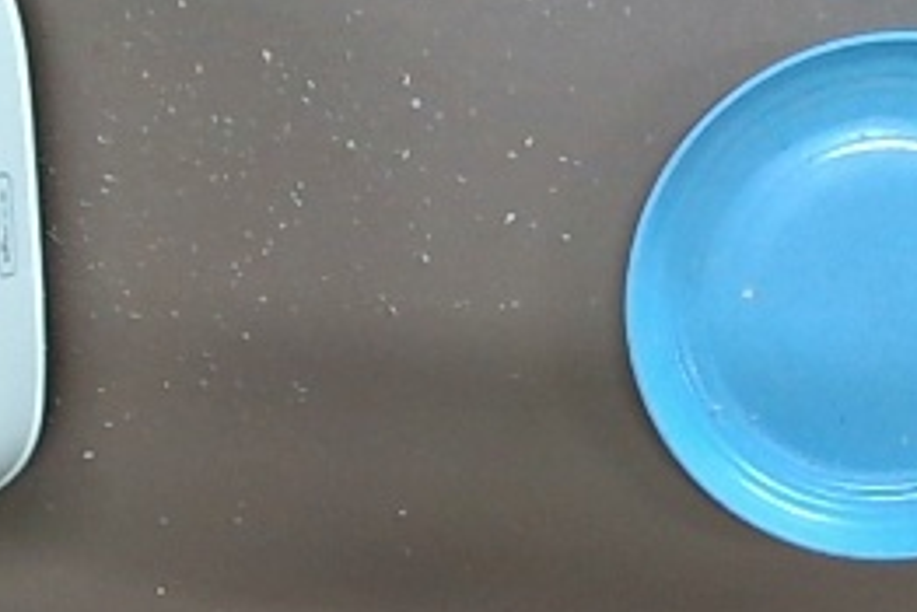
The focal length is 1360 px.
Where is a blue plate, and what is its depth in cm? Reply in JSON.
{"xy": [901, 278], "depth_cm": 51.6}
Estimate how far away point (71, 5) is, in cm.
51.5
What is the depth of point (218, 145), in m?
0.524
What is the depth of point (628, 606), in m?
0.559
